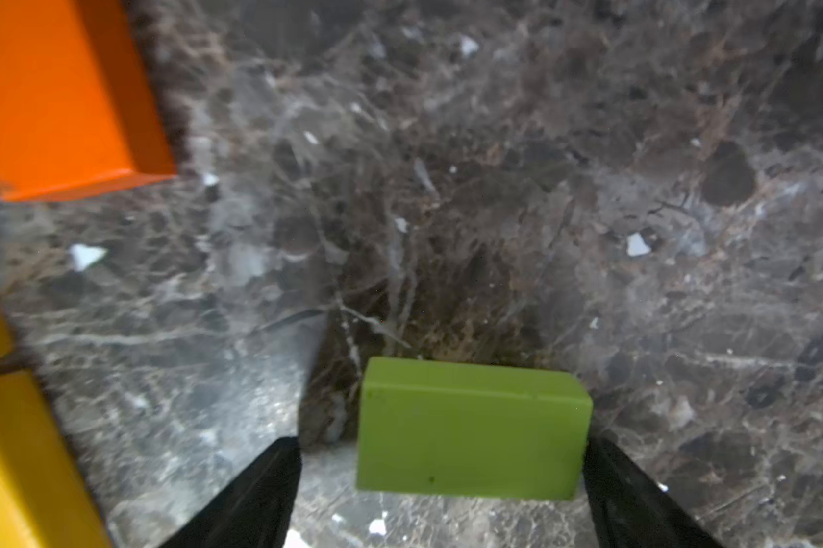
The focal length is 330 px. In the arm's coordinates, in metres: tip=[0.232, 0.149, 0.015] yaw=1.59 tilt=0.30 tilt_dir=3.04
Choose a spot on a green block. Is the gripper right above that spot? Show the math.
Green block: at (470, 428)
Spot straight below the gripper: (441, 450)
Error right in the image: about 0.007 m
Error up in the image: about 0.015 m
Image right, in the arm's axes = (cos(yaw), sin(yaw)) = (cos(1.59), sin(1.59)) = (-0.019, 1.000)
Image up, in the arm's axes = (-sin(yaw), cos(yaw)) = (-1.000, -0.019)
Move = error right * image right + error up * image up = 0.007 * (-0.019, 1.000) + 0.015 * (-1.000, -0.019) = (-0.015, 0.007) m
Goal = tip + move = (0.232, 0.149) + (-0.015, 0.007) = (0.217, 0.156) m
Distance to move = sqrt((-0.015)^2 + 0.007^2) = 0.017 m
Lined up (within 0.02 m)? 0.017 < 0.02, so yes
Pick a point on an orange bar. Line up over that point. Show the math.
Orange bar: at (60, 88)
Spot straight below the gripper: (441, 450)
Error right in the image: about -0.078 m
Error up in the image: about 0.087 m
Image right, in the arm's axes = (cos(yaw), sin(yaw)) = (cos(1.59), sin(1.59)) = (-0.019, 1.000)
Image up, in the arm's axes = (-sin(yaw), cos(yaw)) = (-1.000, -0.019)
Move = error right * image right + error up * image up = -0.078 * (-0.019, 1.000) + 0.087 * (-1.000, -0.019) = (-0.086, -0.080) m
Goal = tip + move = (0.232, 0.149) + (-0.086, -0.080) = (0.146, 0.069) m
Distance to move = sqrt((-0.086)^2 + (-0.080)^2) = 0.117 m
Lined up already (within 0.02 m)? 0.117 >= 0.02, so no
